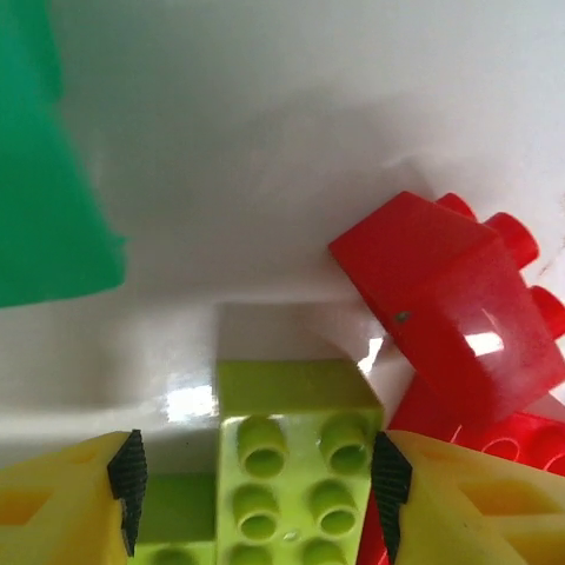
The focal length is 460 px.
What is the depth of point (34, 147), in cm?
7.9
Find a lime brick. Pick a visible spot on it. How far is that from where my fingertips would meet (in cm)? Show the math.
Where the fingertips would meet: at (257, 454), depth ≈ 9.4 cm
Lime brick: at (300, 420), depth ≈ 8.6 cm
Ahead = object depth - fingertip depth = 8.6 - 9.4 = -0.8 cm
Right of the fingertips ≈ 0.8 cm
Down from the fingertips ≈ -0.9 cm
Distance = √(ahead² + right² + down²) = √((-0.8)² + 0.8² + (-0.9)²) = 1.4 cm
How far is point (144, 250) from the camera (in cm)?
9.0
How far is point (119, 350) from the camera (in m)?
0.097
